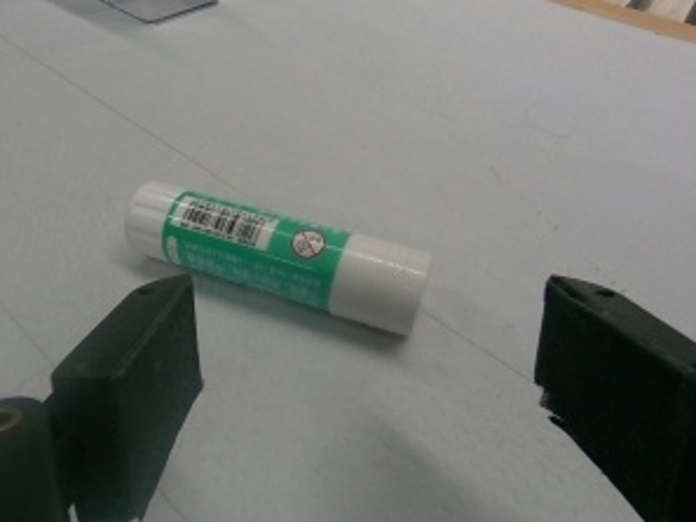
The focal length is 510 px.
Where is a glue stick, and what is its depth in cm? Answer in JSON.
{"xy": [336, 270], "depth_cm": 15.0}
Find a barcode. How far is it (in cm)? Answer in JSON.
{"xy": [235, 225], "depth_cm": 15.7}
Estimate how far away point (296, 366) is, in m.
0.153
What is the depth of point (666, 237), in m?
0.201
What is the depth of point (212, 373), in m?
0.150
